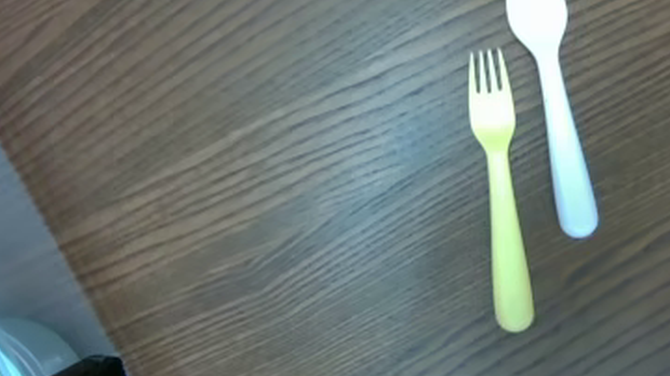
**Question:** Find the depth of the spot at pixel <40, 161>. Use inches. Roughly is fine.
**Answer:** 16

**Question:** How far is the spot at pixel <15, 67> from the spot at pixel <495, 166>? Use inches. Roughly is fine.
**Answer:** 12

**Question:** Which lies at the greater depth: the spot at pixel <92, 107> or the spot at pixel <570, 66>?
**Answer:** spot at pixel <92, 107>

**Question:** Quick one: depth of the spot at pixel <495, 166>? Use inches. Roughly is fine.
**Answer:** 13

